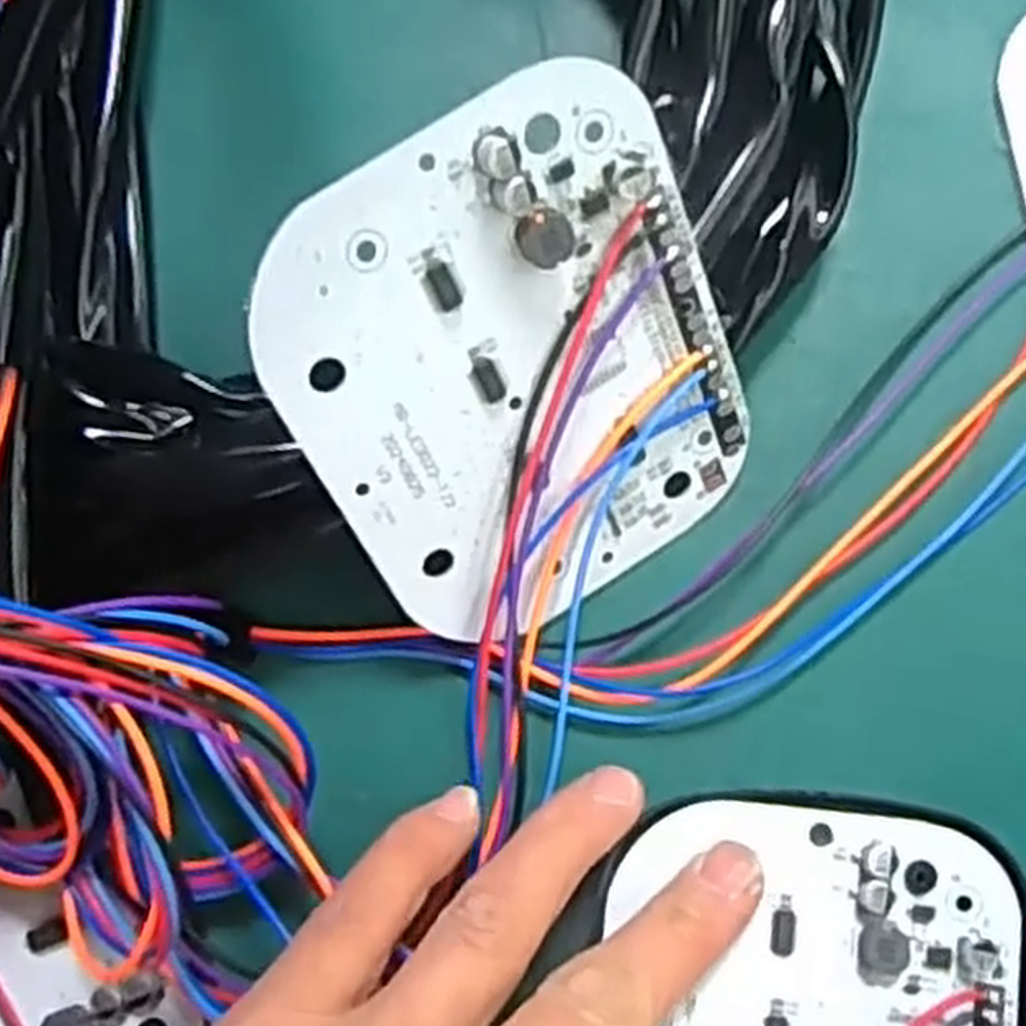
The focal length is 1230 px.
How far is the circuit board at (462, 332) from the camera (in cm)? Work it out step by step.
Edge pixels: (397, 143), (647, 559)
True size ≈ 9.2 cm
Apparent size = √((647 − 397)² + (559 − 143)²) = 485 px
Distance = focal length × true size / apparent size = 1230 × 9.2 / 485 = 23.3 cm
